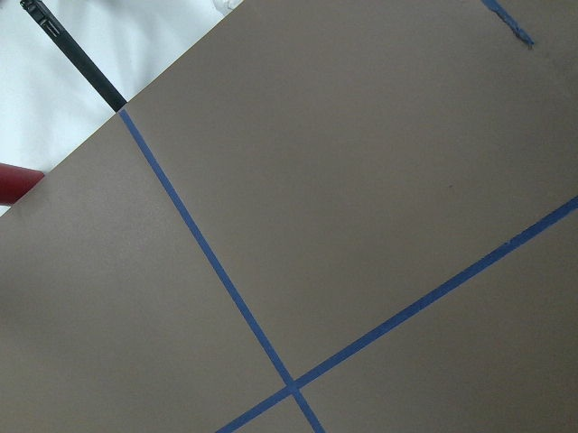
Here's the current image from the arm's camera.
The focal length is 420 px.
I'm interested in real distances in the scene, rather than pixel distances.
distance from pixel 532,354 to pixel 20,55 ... 848 mm.
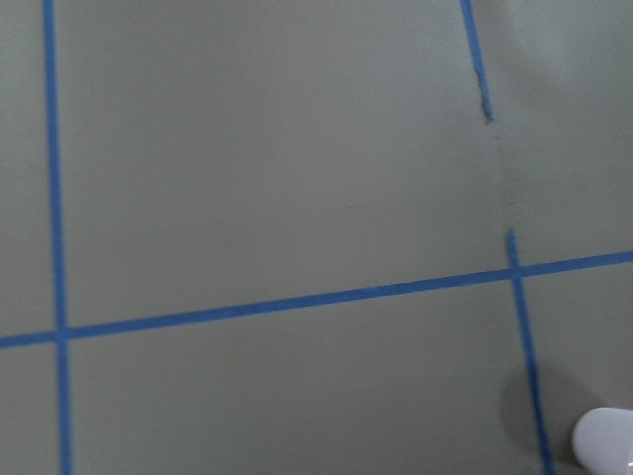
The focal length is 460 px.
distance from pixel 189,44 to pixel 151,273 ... 217 mm.
